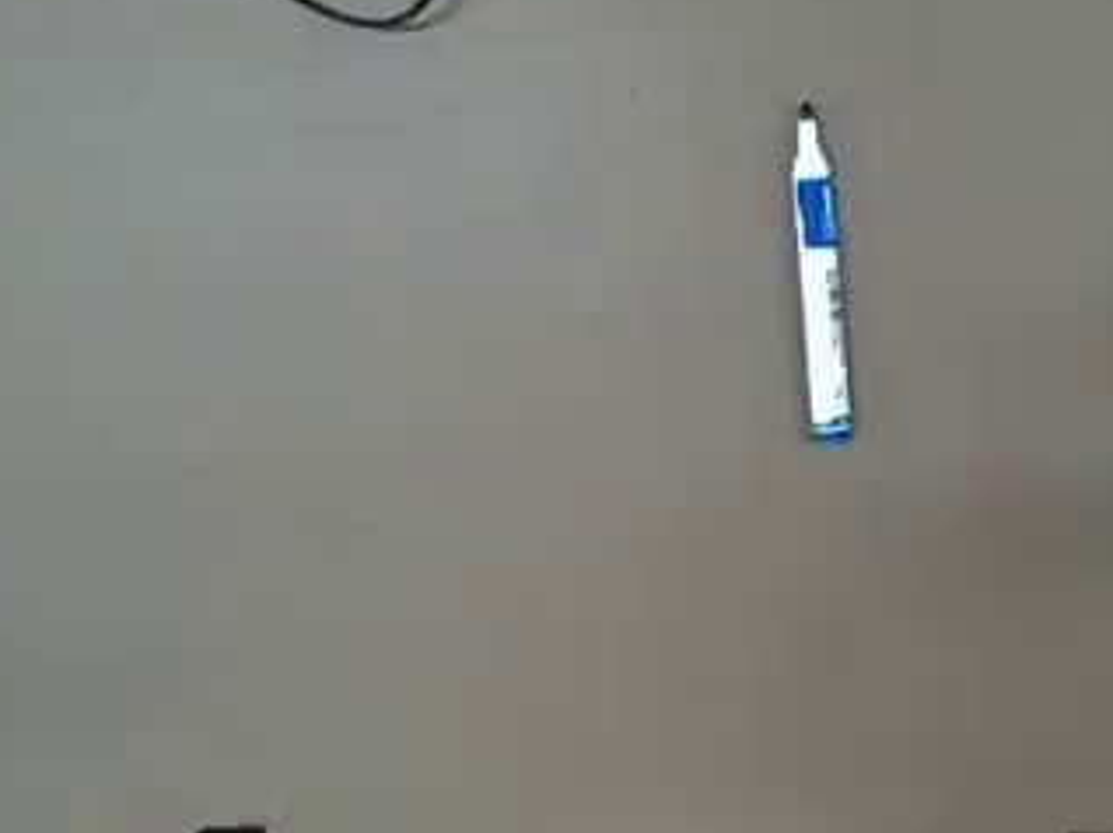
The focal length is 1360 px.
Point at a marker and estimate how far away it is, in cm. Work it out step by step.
Position in the image: (806, 176)
Opposite edges: (808, 106), (831, 441)
Apparent size = sqrt((831 - 808)^2 + (441 - 106)^2) = 336 px
True size ≈ 13.6 cm
Distance = focal length * true size / apparent size = 1360 * 13.6 / 336 = 55.0 cm
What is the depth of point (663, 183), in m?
0.557
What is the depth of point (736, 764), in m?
0.592
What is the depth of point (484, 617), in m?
0.588
